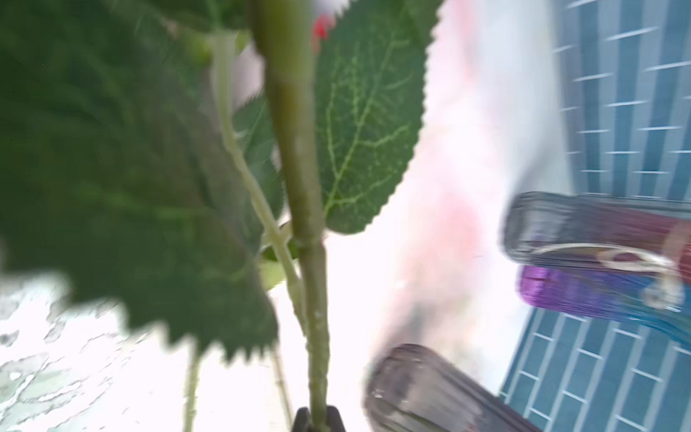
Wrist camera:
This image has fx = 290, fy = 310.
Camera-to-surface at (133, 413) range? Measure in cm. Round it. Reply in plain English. The depth of the surface at (133, 413) is 13 centimetres.
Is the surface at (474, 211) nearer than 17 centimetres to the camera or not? no
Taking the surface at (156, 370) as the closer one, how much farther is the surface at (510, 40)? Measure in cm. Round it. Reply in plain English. The depth of the surface at (510, 40) minus the depth of the surface at (156, 370) comes out to 24 centimetres.
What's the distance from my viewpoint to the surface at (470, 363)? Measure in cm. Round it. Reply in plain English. The surface at (470, 363) appears at a camera distance of 48 centimetres.
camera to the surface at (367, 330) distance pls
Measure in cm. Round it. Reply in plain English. By my estimate, the surface at (367, 330) is 27 centimetres from the camera.
